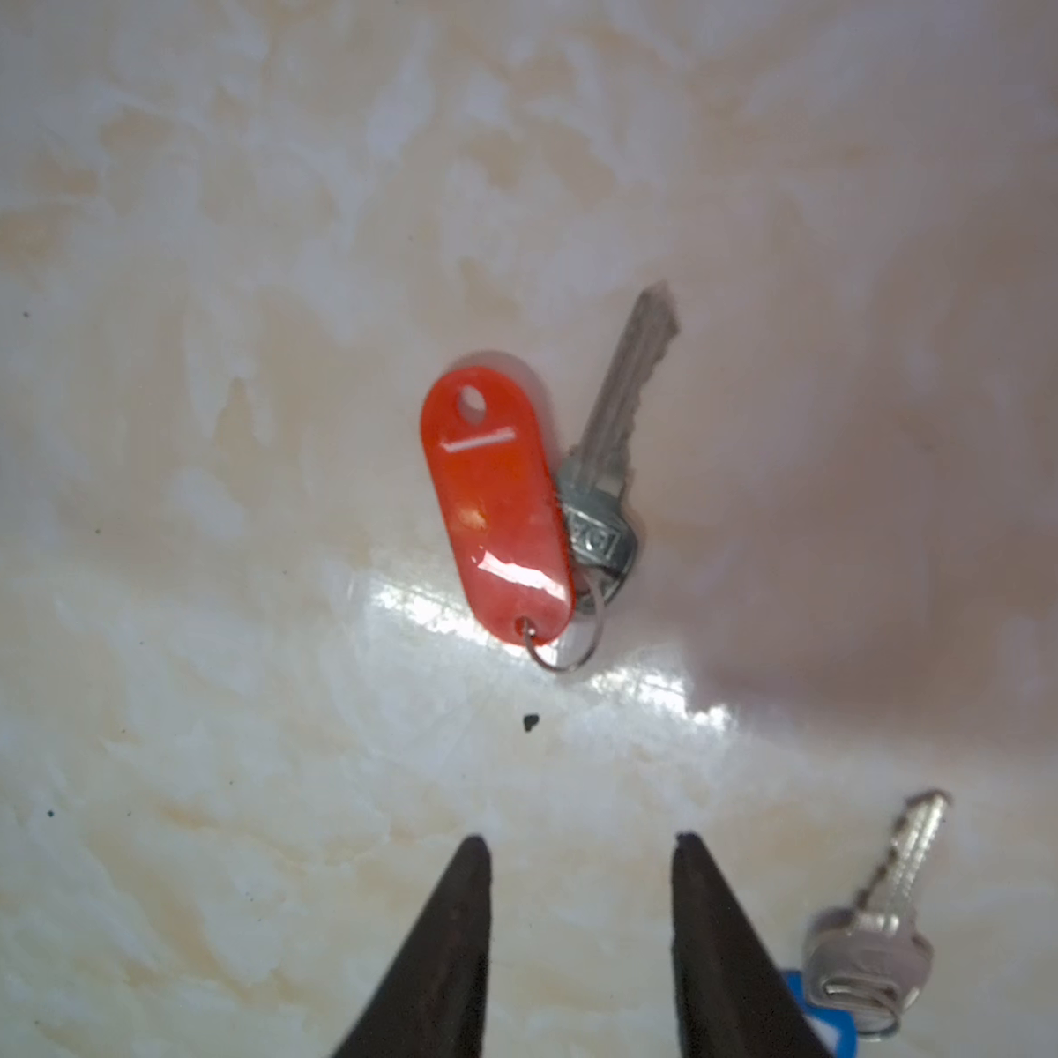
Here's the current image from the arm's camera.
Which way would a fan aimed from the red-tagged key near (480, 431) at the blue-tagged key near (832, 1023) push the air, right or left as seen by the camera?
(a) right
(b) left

a

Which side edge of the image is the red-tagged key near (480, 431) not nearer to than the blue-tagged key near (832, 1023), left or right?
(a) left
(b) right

b

